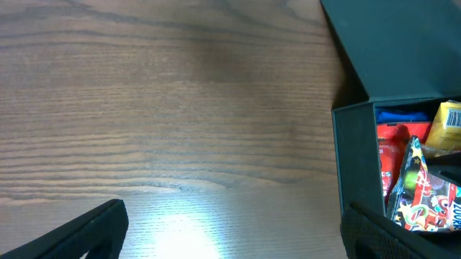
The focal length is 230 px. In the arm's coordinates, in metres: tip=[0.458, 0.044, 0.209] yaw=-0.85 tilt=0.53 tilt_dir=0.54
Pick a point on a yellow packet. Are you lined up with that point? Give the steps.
Yellow packet: pixel (444, 137)
Going straight down, the gripper lands at: (213, 165)
Error right in the image ≈ 0.268 m
Error up in the image ≈ 0.040 m
Image right, in the arm's axes = (cos(yaw), sin(yaw)) = (cos(-0.85), sin(-0.85)) = (0.660, -0.751)
Image up, in the arm's axes = (-sin(yaw), cos(yaw)) = (0.751, 0.660)
Move = error right × image right + error up × image up = 0.268 × (0.660, -0.751) + 0.040 × (0.751, 0.660) = (0.207, -0.175) m
Target = tip + move = (0.458, 0.044) + (0.207, -0.175) = (0.665, -0.131) m
Length of the move = √(0.207² + (-0.175)²) = 0.271 m
Lined up (within 0.02 m)? 0.271 ≥ 0.02, so no
